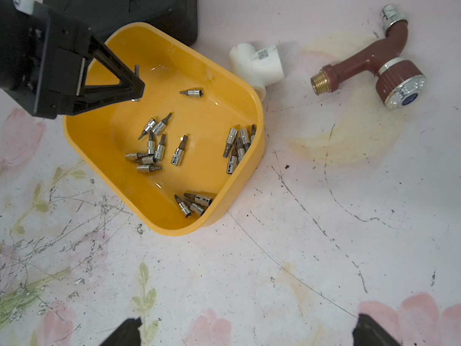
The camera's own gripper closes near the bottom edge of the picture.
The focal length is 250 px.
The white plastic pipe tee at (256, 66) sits 256 mm from the gripper's fingertips.
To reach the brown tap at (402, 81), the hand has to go right.
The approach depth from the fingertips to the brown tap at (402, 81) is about 186 mm.
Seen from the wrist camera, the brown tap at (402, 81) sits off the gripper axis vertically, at 63 mm up.
